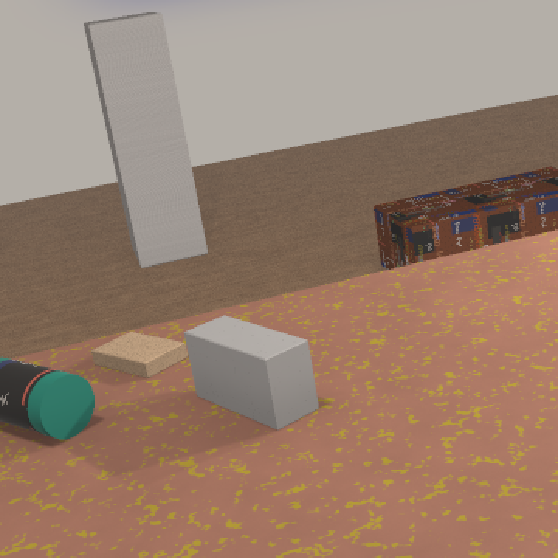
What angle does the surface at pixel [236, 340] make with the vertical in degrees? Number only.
89
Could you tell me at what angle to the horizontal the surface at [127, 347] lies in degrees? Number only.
0
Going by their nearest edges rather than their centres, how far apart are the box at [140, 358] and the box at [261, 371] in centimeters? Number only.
6.6
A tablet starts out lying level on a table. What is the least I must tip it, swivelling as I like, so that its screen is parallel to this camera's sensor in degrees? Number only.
72
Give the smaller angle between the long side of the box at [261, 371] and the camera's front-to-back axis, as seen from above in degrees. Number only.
36
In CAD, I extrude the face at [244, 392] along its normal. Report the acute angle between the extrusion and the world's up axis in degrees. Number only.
90
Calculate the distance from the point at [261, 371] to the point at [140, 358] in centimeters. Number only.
17.0
